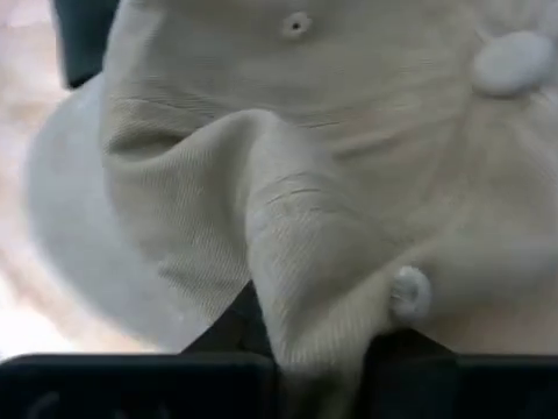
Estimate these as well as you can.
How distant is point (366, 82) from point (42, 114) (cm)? Around 27.3 centimeters, point to point.
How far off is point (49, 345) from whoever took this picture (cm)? It's roughly 21.5 centimeters from the lens.
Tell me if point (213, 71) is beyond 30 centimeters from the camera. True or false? False
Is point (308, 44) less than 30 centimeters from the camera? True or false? True
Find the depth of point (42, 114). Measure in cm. Close to 29.2 centimeters.
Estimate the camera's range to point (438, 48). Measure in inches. Close to 5.1 inches.
